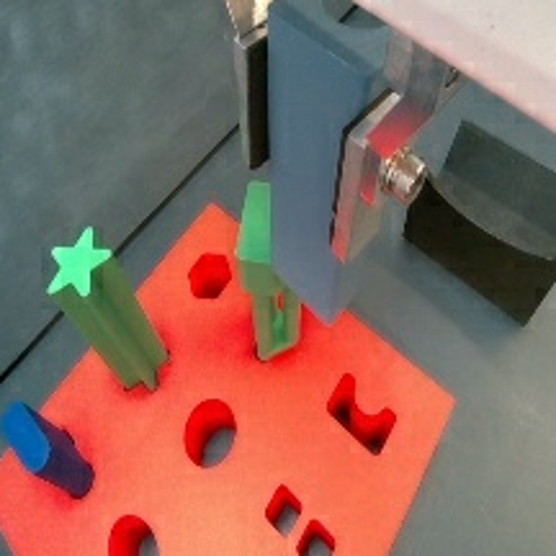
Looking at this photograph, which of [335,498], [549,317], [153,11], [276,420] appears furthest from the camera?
[153,11]

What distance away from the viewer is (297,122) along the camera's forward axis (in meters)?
0.14

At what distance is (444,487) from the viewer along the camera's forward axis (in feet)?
0.96

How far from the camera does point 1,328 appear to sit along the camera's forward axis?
35.4cm

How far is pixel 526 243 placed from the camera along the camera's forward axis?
1.189ft

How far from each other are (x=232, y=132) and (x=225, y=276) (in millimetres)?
169

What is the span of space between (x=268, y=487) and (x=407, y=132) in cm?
20.2

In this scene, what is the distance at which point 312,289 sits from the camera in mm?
183

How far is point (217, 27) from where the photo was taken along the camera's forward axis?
44.2 cm

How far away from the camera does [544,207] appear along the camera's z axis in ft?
1.19

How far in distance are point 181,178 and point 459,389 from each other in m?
0.31

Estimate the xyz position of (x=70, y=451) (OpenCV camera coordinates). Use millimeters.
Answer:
(-129, 81, 250)

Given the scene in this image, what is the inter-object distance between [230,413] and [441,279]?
209 millimetres

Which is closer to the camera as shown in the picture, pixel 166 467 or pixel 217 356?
pixel 166 467

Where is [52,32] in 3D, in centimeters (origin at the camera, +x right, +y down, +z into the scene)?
(-20.6, -16.9, 36.5)

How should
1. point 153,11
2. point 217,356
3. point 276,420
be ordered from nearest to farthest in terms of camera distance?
1. point 276,420
2. point 217,356
3. point 153,11

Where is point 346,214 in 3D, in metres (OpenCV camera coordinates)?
(0.023, -0.016, 0.133)

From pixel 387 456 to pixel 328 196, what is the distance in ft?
0.53

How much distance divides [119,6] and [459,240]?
1.182ft

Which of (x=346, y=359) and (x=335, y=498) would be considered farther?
(x=346, y=359)

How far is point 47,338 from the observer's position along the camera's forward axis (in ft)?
1.22

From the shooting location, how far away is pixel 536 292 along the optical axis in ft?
1.01

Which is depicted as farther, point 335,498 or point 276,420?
point 276,420
